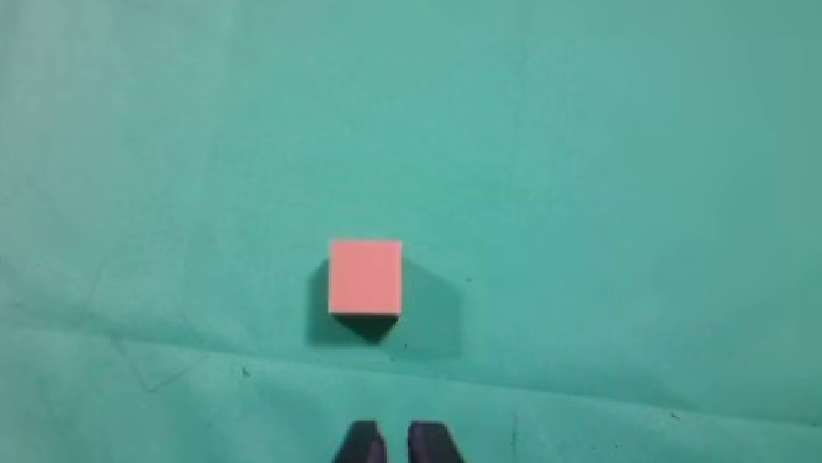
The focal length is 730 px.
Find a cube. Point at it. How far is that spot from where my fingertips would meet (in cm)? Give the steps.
Where the fingertips would meet: pixel (392, 424), depth ≈ 12.1 cm
Cube: pixel (364, 276), depth ≈ 30.5 cm
Ahead = object depth − fingertip depth = 30.5 − 12.1 = 18.4 cm
Right of the fingertips ≈ -1.4 cm
Down from the fingertips ≈ -2.3 cm
Straight-line distance = √(ahead² + right² + down²) = √(18.4² + (-1.4)² + (-2.3)²) = 18.6 cm
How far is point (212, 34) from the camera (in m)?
0.348
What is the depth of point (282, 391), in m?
0.328
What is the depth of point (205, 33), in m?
0.348
